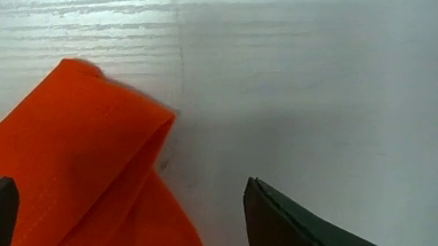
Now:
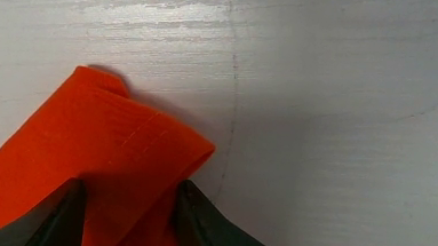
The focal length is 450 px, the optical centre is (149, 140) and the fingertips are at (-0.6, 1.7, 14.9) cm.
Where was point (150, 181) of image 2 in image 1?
[121, 145]
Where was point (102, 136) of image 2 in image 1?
[85, 113]
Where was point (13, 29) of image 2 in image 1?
[3, 30]
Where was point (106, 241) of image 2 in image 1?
[86, 201]
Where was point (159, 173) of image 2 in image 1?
[128, 138]
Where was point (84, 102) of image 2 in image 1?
[69, 87]
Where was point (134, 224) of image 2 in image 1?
[108, 182]
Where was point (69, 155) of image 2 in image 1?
[56, 129]
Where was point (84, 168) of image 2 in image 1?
[69, 140]
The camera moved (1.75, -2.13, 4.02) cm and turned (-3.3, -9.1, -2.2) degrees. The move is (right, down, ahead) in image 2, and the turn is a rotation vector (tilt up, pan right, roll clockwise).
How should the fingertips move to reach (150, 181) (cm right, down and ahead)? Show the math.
Same point in image 1: (121, 145)
Lens distortion: small
Without the rotation = (121, 145) rotated by (3.3, 9.1, 2.2) degrees = (193, 119)
Parallax in y = 119 - 181 = -62 px
Pixels from centre = 119 - 140 = -21 px
Depth = (focal length · move down - pixels from centre · move ahead) / parallax = (450 · (-2.13) - (-21) · 4.02) / (-62) = (-958.5 - (-84.42)) / (-62) = -874.08 / (-62) = 14.1 cm
Right of the camera = (x - centre x) · depth / focal length = (150 - 149) · 14.1 / 450 = 0.0 cm
Down from the camera = (y - centre y) · depth / focal length = (181 - 140) · 14.1 / 450 = 1.3 cm
From the fingertips = (right, down, depth) - fingertips = (0.0, 1.3, 14.1) - (-0.6, 1.7, 14.9) = (0.6, -0.4, -0.8) cm
Is that point where the fingertips would close? yes
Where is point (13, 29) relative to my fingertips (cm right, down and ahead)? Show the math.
Same point in image 1: (3, 30)
Lens distortion: small
Without the rotation = (3, 30) rotated by (3.3, 9.1, 2.2) degrees = (82, 3)
Parallax in x = 82 - 13 = 69 px
Pixels from centre = 82 - 149 = -67 px
Depth = (focal length · move right - pixels from centre · move ahead) / parallax = (450 · 1.75 - (-67) · 4.02) / 69 = (787.5 - (-269.34)) / 69 = 1056.84 / 69 = 15.3 cm
Right of the camera = (x - centre x) · depth / focal length = (13 - 149) · 15.3 / 450 = -4.6 cm
Down from the camera = (y - centre y) · depth / focal length = (29 - 140) · 15.3 / 450 = -3.8 cm
From the fingertips = (right, down, depth) - fingertips = (-4.6, -3.8, 15.3) - (-0.6, 1.7, 14.9) = (-4.0, -5.5, 0.4) cm
Is that point where the fingertips would close? no
